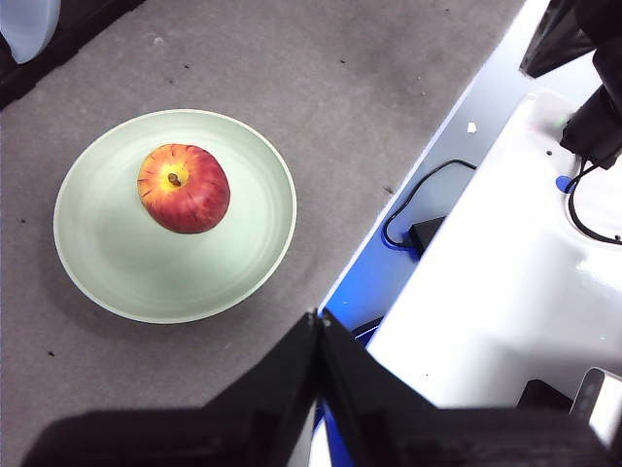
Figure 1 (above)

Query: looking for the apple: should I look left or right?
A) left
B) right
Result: A)
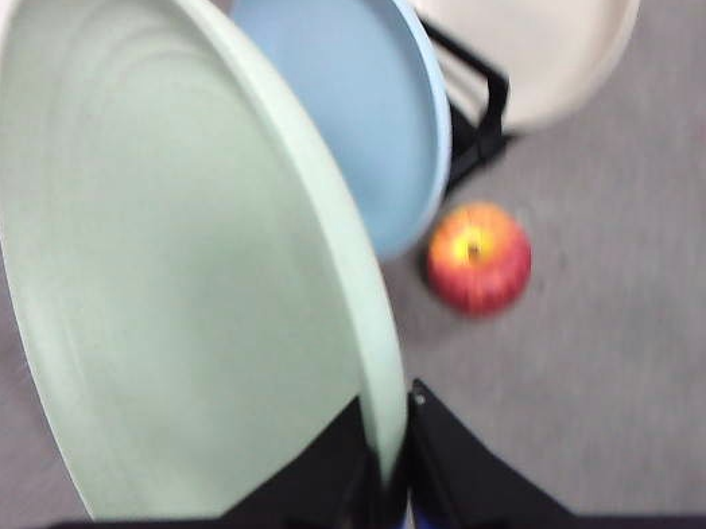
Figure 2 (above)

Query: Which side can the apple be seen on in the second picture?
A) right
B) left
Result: A)
